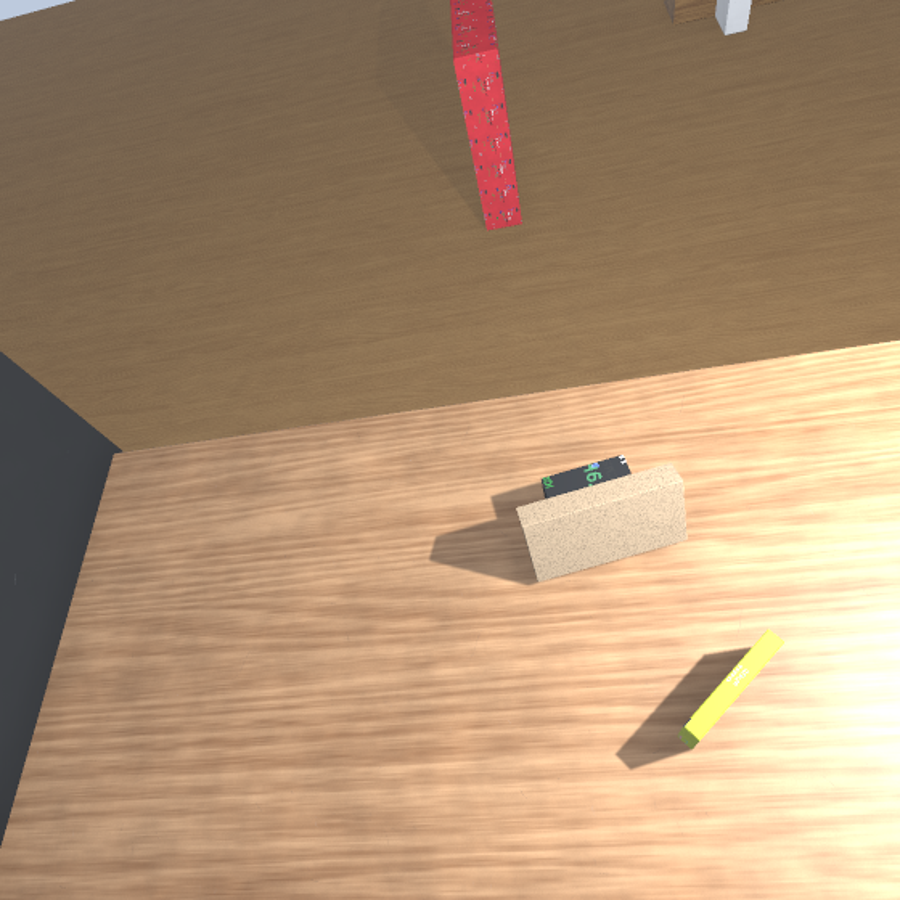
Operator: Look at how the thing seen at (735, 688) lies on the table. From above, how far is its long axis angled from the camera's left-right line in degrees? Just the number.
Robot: 42
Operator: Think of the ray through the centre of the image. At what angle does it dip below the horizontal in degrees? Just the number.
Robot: 57
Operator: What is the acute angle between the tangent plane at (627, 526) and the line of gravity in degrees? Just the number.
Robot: 20
